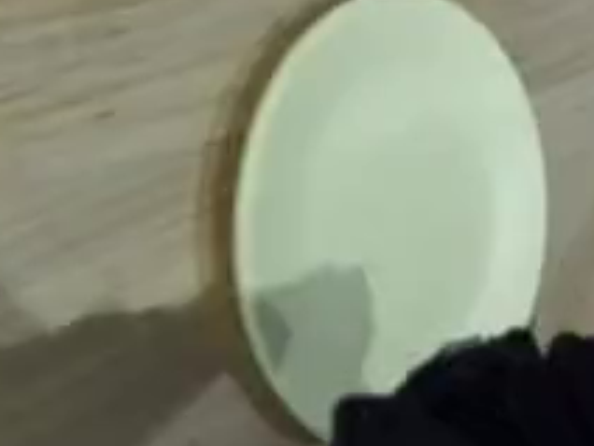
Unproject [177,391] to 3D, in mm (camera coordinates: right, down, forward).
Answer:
(-25, 36, 215)

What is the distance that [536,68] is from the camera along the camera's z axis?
11.85 inches

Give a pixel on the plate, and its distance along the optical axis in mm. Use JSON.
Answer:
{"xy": [385, 200], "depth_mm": 256}

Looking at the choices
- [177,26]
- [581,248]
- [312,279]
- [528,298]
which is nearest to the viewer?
[177,26]

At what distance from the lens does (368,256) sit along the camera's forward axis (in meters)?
0.253

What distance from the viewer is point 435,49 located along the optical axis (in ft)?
0.863

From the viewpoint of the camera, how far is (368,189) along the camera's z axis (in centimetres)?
25.2

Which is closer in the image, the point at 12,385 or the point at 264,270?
the point at 12,385

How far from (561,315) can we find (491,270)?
46 millimetres

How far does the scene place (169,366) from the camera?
214mm

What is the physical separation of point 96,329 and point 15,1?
6.4 cm

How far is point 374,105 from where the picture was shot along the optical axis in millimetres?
252

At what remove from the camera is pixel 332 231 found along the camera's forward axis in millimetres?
244

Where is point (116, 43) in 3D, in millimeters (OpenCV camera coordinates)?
(-35, -35, 203)

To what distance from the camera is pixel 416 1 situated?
0.254 metres

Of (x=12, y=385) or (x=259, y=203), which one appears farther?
(x=259, y=203)

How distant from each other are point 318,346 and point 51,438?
7.1cm

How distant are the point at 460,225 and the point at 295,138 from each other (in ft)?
0.218
